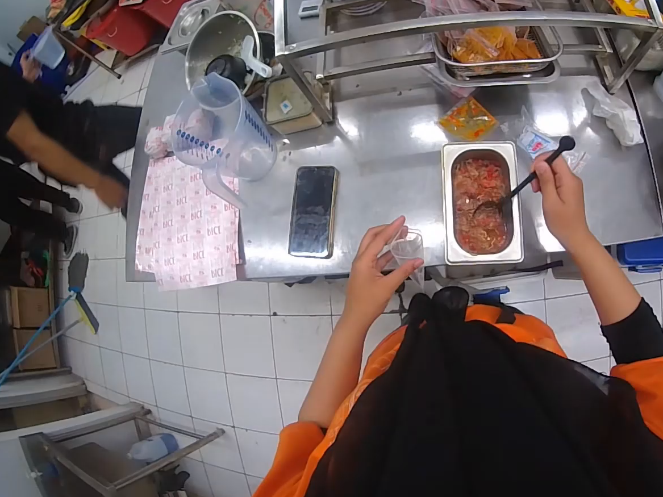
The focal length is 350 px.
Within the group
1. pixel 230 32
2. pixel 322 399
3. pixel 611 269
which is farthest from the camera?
pixel 230 32

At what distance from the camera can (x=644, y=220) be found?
43.4 centimetres

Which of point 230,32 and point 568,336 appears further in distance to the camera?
point 568,336

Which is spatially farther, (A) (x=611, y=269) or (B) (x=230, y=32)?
(B) (x=230, y=32)

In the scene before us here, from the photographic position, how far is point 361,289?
0.435m

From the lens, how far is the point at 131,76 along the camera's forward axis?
2262mm

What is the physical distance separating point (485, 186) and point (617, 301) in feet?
0.852

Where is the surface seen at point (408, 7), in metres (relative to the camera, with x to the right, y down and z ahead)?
(0.159, -0.583, 0.684)

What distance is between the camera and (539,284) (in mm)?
1217

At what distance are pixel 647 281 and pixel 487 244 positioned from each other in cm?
125.9

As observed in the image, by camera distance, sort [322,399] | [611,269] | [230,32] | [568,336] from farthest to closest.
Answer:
[568,336] → [230,32] → [322,399] → [611,269]

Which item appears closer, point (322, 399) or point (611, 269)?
point (611, 269)

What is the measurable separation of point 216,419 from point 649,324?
1.932 meters

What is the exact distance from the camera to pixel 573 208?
33.7 cm

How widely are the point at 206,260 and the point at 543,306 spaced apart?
1.248 metres

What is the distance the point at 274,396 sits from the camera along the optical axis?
5.046 feet

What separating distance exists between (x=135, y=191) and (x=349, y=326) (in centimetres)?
67.6

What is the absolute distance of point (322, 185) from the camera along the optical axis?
0.617 meters

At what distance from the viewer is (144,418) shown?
73.85 inches

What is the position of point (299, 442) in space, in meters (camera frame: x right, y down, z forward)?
(-0.049, 0.230, 0.370)

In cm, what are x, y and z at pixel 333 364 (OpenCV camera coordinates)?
(-0.2, 15.6, 45.5)

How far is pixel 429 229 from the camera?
1.920 ft

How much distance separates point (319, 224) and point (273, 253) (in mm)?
106
